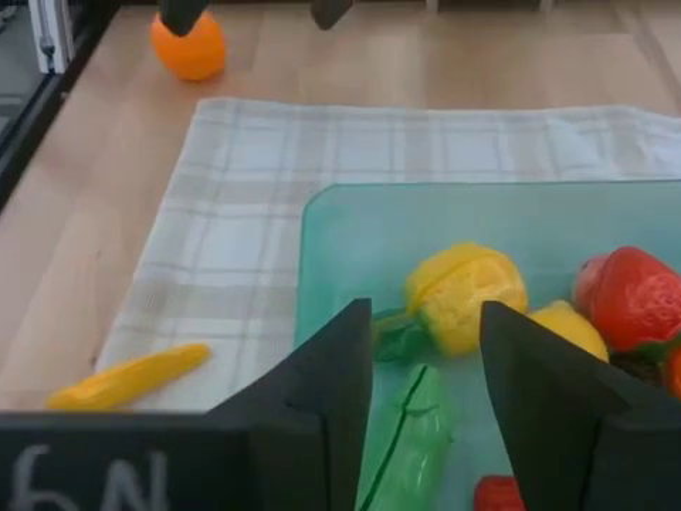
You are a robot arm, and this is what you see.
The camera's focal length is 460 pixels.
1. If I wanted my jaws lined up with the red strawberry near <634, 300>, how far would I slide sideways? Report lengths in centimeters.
9.7 cm right.
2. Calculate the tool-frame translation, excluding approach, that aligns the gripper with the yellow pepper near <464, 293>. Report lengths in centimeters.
2.6 cm right, 3.2 cm down.
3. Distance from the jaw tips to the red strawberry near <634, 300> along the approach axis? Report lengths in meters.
0.080 m.
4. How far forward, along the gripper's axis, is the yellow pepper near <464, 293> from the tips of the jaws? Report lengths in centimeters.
8.8 cm.
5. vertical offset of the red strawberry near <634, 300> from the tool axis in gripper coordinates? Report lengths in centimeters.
3.2 cm down.
